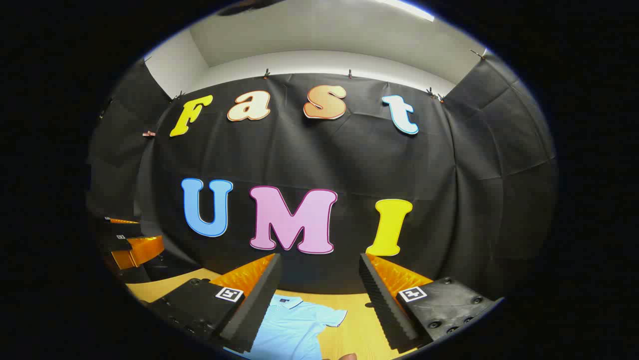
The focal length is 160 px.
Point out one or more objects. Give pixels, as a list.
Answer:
- shirt [294,330]
- sleeve [332,316]
- table [360,325]

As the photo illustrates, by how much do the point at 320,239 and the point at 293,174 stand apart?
197 millimetres

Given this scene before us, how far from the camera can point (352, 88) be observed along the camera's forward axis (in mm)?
395

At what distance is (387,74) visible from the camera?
39.9 centimetres

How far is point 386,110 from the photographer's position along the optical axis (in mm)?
395

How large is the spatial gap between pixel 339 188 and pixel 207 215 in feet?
1.274

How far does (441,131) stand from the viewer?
0.378 m

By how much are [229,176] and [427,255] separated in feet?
2.096

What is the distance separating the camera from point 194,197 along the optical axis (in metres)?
0.375

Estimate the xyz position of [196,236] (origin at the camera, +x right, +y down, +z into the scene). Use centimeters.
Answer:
(-40.1, 19.2, 37.6)

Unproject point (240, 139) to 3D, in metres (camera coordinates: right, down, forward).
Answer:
(-0.216, -0.137, 0.377)

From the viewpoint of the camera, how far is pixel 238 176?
0.378 metres

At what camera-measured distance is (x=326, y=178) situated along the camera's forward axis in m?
0.386

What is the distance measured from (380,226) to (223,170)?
1.483 ft

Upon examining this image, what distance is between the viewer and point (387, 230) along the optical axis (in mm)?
381
